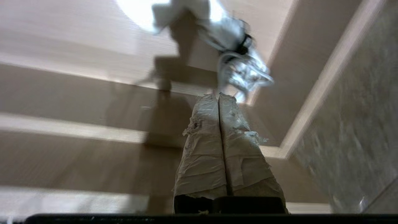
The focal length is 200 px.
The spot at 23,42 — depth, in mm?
Its depth is about 265 mm.
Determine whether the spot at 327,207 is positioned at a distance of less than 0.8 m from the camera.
Yes
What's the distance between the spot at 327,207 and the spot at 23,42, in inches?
19.9 in or so.
